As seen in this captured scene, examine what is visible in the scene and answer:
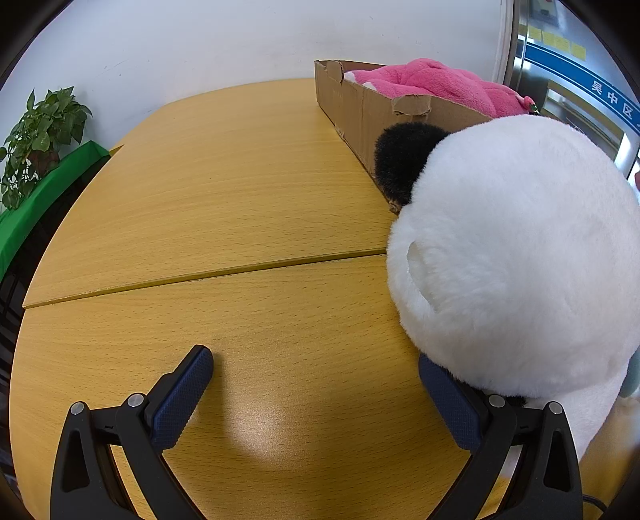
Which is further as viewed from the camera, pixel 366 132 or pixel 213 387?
pixel 366 132

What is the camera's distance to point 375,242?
0.159 metres

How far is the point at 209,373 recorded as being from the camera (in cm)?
10.1

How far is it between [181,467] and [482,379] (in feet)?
0.437

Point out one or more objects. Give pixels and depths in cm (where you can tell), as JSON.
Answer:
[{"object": "potted plant", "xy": [40, 132]}, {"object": "black ear", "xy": [404, 156]}, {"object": "cardboard box", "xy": [360, 108], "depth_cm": 16.9}, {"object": "pink plush", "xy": [436, 86], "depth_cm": 24.7}, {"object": "white panda plush", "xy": [520, 256]}]

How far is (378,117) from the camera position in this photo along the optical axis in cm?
14.4

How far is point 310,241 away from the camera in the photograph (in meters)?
0.158

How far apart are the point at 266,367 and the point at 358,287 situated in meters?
0.067

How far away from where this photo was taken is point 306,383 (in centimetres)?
10.7

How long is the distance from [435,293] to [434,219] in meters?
0.023

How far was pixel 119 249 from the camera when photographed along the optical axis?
0.158 m

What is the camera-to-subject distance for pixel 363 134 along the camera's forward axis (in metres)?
0.182

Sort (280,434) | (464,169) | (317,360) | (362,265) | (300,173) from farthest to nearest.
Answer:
1. (300,173)
2. (362,265)
3. (317,360)
4. (280,434)
5. (464,169)

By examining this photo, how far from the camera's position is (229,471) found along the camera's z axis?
0.079 metres

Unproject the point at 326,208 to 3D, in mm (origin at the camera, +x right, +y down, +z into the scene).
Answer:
(7, -50, 179)

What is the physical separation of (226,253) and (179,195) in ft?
0.339

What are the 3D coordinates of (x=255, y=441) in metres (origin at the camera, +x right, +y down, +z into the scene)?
(-0.028, 0.074, 0.090)

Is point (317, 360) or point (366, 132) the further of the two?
point (366, 132)
